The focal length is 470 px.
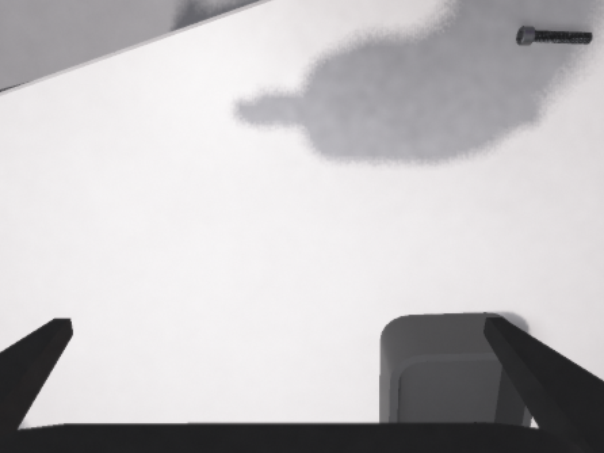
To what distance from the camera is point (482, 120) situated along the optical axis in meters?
0.270

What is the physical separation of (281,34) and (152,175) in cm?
11.3

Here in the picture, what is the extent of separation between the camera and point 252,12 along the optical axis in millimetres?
245

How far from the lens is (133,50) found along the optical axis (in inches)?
9.93

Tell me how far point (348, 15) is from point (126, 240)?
0.629ft

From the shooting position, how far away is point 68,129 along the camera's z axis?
27.1 cm

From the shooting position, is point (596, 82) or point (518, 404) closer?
point (596, 82)

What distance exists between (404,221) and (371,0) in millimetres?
129

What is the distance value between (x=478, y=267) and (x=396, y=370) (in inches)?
3.33

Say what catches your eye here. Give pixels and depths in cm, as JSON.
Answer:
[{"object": "tray", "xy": [444, 380], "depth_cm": 34.6}, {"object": "bolt", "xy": [550, 37], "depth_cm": 24.4}]

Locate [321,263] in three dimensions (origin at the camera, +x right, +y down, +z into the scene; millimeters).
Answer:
(13, 24, 309)

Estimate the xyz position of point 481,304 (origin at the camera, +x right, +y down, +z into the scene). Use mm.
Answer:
(119, 51, 322)

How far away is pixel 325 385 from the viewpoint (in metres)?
0.353

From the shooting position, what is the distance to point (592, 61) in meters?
0.257

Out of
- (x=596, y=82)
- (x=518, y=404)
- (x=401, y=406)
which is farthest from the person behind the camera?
(x=401, y=406)

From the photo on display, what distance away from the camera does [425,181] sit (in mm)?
285

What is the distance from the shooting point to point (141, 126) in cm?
27.0
